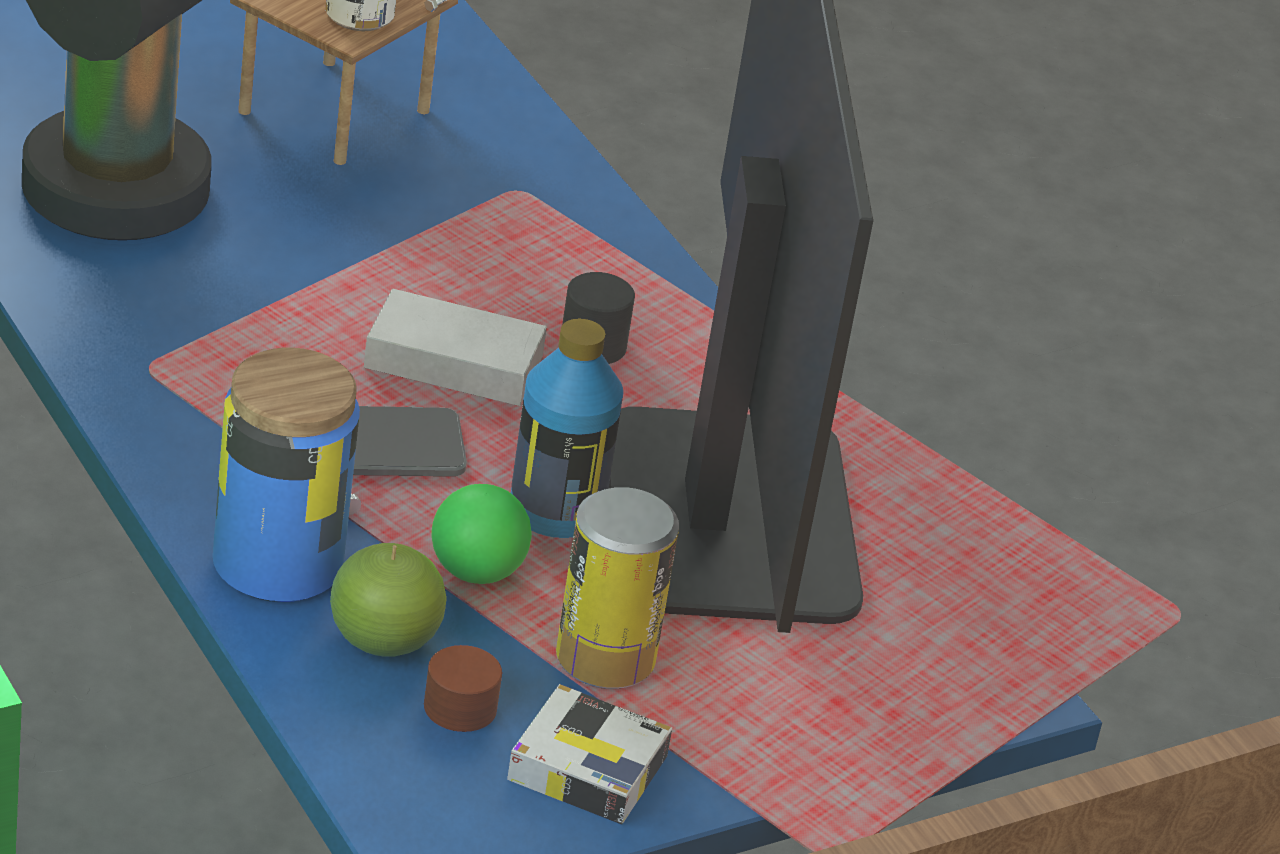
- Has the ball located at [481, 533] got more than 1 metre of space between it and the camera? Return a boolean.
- true
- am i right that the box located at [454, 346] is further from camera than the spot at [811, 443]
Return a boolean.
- true
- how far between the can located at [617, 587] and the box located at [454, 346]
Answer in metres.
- 0.35 metres
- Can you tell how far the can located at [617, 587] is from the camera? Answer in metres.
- 2.37 metres
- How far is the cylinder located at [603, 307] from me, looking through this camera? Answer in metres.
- 2.69 metres
